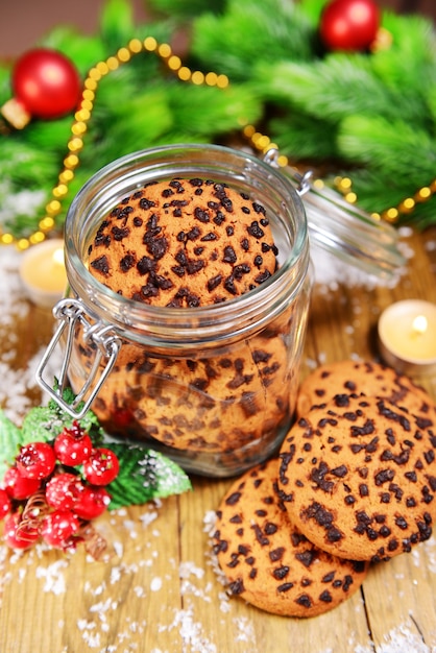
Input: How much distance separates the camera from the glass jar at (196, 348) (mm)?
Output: 469
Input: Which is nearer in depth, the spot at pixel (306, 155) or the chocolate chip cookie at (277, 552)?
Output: chocolate chip cookie at (277, 552)
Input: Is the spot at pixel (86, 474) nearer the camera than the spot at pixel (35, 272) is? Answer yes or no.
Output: Yes
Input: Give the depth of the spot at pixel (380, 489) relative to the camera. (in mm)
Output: 475
